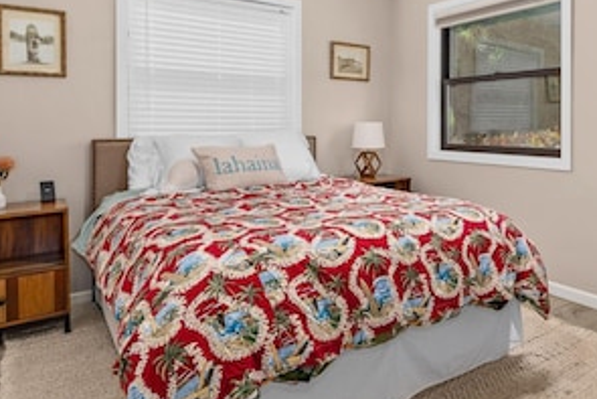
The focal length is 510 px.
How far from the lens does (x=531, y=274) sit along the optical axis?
92.5 inches

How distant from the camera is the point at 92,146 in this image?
3.63 meters

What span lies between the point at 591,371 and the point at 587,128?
4.89 ft

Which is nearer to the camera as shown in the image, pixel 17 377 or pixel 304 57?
pixel 17 377

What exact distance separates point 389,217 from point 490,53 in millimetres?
2337

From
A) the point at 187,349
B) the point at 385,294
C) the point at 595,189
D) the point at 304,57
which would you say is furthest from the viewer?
the point at 304,57

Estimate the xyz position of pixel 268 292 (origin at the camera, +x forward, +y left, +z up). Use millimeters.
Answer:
(1786, 74, -287)

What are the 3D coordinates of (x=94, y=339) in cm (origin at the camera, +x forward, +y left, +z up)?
(315, 103, -70)

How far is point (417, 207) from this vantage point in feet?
8.00

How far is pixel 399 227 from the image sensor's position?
2126mm

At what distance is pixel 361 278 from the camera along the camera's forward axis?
1.95 metres

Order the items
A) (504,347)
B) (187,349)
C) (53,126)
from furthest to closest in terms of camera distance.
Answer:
(53,126) → (504,347) → (187,349)

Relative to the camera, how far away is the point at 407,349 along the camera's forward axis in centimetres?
218

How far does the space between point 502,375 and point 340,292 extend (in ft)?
3.45

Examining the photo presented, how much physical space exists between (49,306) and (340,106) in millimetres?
2553

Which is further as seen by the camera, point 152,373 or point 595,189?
point 595,189

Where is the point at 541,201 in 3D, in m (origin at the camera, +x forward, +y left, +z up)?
(3.39, -1.74, -0.02)

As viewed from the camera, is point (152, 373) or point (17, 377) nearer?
point (152, 373)

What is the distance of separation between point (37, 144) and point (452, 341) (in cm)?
274

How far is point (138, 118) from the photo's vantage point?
3790 mm

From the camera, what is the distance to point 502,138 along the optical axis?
3.78 meters

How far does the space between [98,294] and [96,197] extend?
1.97 ft

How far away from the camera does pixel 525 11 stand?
343 centimetres
